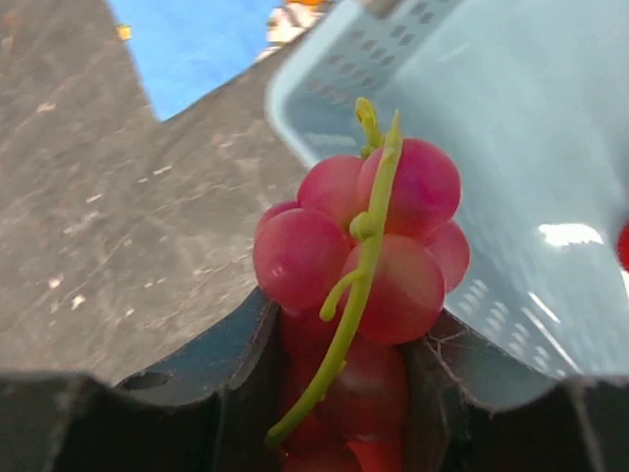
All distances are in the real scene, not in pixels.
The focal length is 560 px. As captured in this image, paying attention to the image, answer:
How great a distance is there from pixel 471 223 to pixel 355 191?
20.8 cm

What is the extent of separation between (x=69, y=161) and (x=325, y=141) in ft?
0.756

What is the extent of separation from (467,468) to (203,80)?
0.334 metres

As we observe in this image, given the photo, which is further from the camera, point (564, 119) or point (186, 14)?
point (186, 14)

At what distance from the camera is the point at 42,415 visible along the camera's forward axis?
3.5cm

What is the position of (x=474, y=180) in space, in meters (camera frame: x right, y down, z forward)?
(0.087, -0.030, 0.297)

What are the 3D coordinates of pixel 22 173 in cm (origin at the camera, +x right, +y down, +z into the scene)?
(-21.7, -4.7, 42.4)

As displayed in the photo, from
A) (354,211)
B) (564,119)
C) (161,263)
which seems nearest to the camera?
(354,211)

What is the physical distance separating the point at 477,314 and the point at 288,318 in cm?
19.9

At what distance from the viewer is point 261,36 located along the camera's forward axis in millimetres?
337

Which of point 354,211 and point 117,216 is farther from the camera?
point 117,216

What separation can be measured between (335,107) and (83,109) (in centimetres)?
20.7

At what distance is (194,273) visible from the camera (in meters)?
0.374

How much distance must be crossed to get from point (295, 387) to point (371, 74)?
215 millimetres

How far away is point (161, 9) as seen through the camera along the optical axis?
14.25 inches

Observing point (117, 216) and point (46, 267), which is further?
point (46, 267)

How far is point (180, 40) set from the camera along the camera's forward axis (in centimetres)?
35.9

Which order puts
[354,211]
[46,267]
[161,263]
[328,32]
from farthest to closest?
[46,267]
[161,263]
[328,32]
[354,211]

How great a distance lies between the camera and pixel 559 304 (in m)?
0.288

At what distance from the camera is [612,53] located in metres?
0.264

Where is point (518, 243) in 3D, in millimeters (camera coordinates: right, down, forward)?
(109, 4, 292)

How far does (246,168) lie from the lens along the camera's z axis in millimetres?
352

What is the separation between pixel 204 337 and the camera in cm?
9.7
